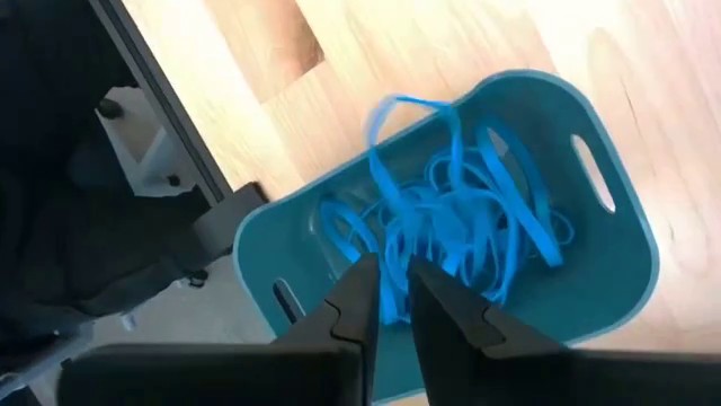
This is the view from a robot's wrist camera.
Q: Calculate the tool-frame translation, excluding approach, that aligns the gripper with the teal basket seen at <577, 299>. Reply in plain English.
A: Aligning the claw with the teal basket seen at <577, 299> in the gripper frame takes 7.9 centimetres to the right and 3.5 centimetres down.
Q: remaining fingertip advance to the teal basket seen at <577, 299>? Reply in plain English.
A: The along-axis distance from the fingertips to the teal basket seen at <577, 299> works out to 3.2 centimetres.
